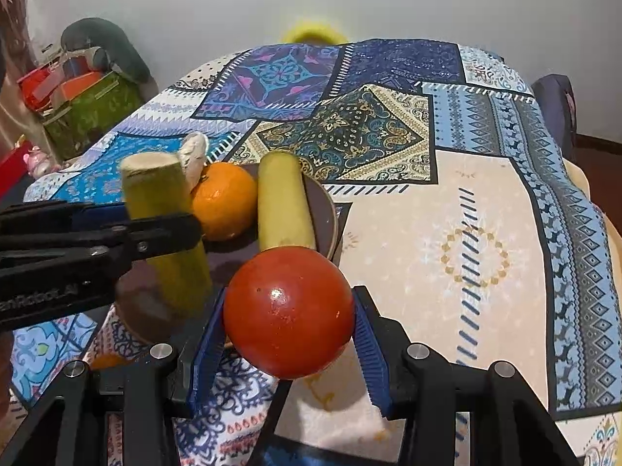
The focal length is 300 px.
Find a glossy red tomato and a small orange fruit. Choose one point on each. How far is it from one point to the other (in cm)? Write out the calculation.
Glossy red tomato: pixel (288, 312), depth: about 8.8 cm
Small orange fruit: pixel (226, 191), depth: about 21.6 cm
Gap across the image: about 6.6 cm
Depth gap = 21.6 - 8.8 = 12.8 cm
Distance = sqrt(gap across the image^2 + depth gap^2) = sqrt(6.6^2 + 12.8^2) = 14.4 cm
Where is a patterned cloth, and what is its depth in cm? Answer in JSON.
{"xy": [472, 239], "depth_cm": 19.3}
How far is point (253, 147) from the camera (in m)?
0.365
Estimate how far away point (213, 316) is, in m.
0.092
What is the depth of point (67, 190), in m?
0.334
